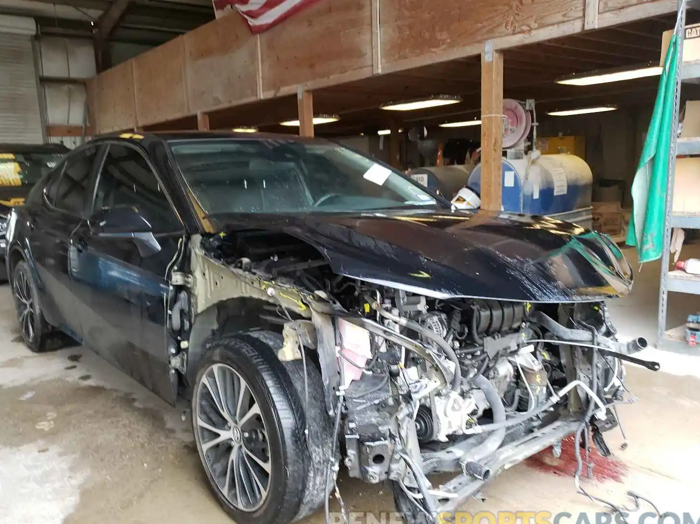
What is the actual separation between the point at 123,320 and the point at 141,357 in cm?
22

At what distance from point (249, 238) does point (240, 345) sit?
1.60ft

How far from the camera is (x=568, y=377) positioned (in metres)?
2.42

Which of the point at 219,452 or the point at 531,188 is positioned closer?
the point at 219,452

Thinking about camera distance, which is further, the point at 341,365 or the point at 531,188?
the point at 531,188

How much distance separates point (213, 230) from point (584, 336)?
1.60 meters

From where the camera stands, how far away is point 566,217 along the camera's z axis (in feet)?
25.6

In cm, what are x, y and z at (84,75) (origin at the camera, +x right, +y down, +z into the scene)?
(-634, -447, 1307)

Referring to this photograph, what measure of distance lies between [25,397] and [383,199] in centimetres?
249

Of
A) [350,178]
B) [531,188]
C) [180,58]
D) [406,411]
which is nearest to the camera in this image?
[406,411]

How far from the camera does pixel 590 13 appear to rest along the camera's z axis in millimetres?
4016

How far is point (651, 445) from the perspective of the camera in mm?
2698

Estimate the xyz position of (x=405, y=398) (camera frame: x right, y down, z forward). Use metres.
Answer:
(0.18, 0.44, 1.79)

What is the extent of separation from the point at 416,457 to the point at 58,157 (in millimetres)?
7032

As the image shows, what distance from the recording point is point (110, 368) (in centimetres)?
383

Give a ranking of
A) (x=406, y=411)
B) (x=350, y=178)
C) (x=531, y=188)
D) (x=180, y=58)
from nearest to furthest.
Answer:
1. (x=406, y=411)
2. (x=350, y=178)
3. (x=531, y=188)
4. (x=180, y=58)

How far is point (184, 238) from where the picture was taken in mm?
2328

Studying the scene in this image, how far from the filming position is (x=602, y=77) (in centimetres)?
684

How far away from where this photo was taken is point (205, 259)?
2.23 m

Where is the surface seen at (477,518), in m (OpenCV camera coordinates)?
(0.50, 1.00, 2.14)

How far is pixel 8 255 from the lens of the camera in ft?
13.8

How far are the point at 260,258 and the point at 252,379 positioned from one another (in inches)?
22.0
